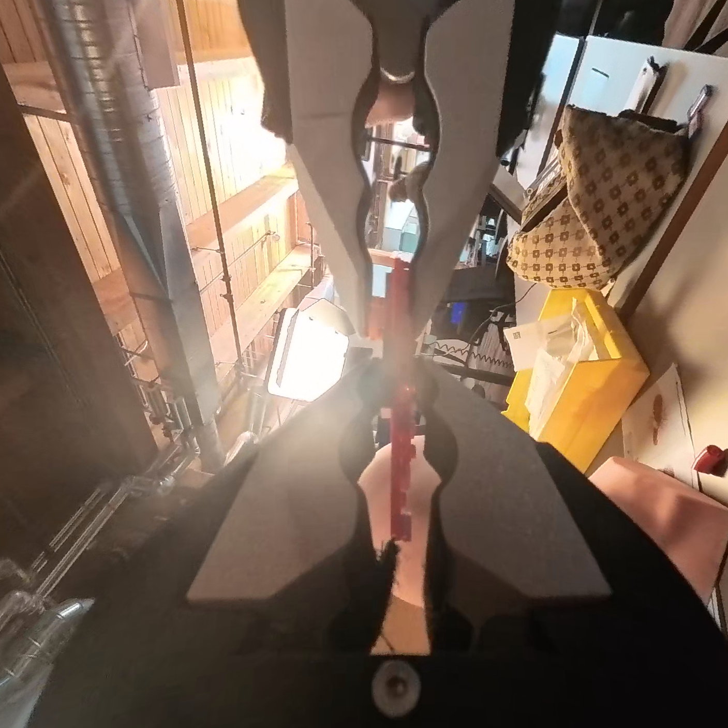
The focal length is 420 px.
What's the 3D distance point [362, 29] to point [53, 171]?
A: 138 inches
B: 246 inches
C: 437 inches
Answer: A: 138 inches
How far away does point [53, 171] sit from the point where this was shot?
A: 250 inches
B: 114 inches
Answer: B: 114 inches
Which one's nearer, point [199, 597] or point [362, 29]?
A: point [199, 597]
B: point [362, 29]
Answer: A: point [199, 597]
